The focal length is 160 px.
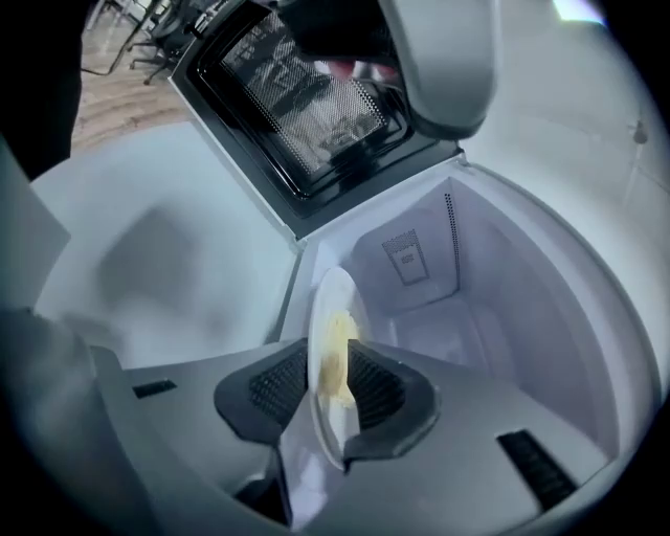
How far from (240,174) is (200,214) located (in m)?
0.090

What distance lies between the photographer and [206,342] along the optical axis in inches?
3.86

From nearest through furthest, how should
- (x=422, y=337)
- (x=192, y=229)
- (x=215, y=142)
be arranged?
(x=192, y=229) < (x=215, y=142) < (x=422, y=337)

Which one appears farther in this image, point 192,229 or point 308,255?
point 308,255

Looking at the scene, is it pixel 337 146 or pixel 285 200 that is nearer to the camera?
pixel 337 146

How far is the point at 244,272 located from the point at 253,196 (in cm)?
11.5

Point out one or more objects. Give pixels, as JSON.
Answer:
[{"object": "microwave", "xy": [493, 314]}, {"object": "open door", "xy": [314, 115]}, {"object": "plate", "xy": [327, 314]}, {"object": "yellow food", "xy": [336, 361]}]

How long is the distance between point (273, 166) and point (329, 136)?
7.9 centimetres

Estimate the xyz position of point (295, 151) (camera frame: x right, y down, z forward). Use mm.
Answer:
(-46, -140, 168)

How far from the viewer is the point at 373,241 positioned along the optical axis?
21.9 centimetres

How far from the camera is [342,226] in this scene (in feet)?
0.675

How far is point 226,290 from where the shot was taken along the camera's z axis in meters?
0.131

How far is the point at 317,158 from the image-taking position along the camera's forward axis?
0.171 metres

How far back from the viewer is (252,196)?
19.9 centimetres

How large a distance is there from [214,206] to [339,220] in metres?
0.152

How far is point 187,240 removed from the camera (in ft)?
0.365

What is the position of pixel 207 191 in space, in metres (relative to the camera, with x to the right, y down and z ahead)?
(-0.143, -0.084, 0.143)

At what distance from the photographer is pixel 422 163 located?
14.5 centimetres
